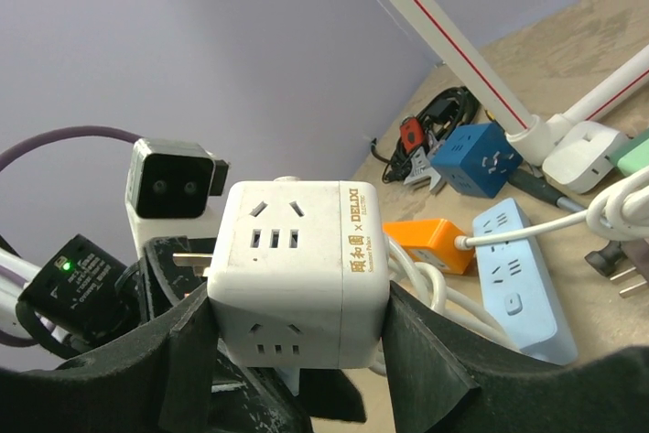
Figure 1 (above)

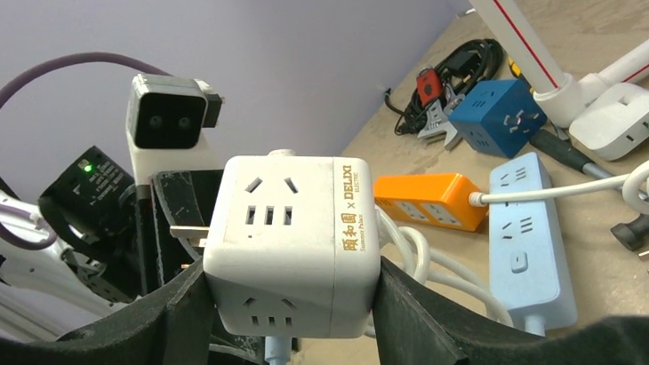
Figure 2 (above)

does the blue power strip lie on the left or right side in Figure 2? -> right
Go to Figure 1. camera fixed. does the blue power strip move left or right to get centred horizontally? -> left
